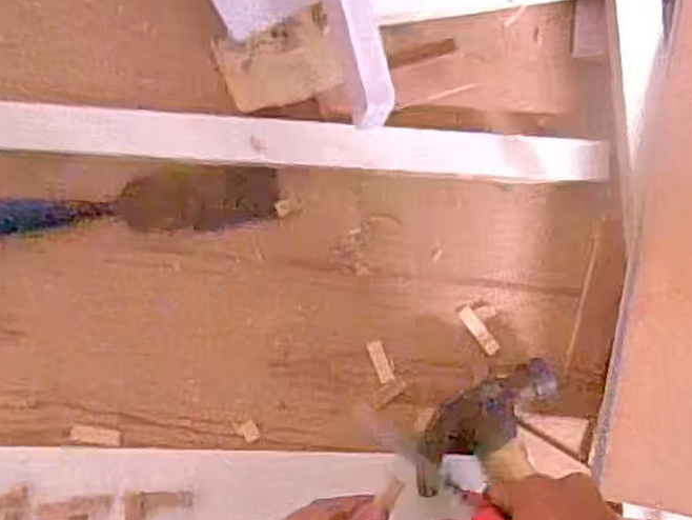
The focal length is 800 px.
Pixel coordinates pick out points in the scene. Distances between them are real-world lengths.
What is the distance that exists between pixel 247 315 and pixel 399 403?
0.427ft

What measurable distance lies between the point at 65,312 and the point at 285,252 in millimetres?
164

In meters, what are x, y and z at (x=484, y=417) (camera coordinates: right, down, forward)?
(0.102, 0.115, 0.578)

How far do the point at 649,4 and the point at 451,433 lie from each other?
1.180 ft

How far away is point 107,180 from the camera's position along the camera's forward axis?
1.927 feet

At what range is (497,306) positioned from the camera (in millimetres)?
609

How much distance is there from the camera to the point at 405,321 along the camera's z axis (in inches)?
23.82

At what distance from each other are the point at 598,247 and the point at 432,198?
0.435ft

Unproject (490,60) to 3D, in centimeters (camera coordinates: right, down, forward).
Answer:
(11.6, -15.9, 64.2)

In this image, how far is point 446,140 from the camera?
0.615m

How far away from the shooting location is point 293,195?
1.976ft

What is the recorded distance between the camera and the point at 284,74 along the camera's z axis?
1.909 feet

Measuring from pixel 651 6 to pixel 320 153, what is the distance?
10.98 inches

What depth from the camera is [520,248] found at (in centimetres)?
61.0

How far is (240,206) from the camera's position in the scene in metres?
0.598

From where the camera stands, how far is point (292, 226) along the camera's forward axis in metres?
0.603

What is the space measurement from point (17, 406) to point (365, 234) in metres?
0.283

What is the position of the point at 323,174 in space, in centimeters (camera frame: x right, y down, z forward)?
(-1.7, -6.4, 60.2)
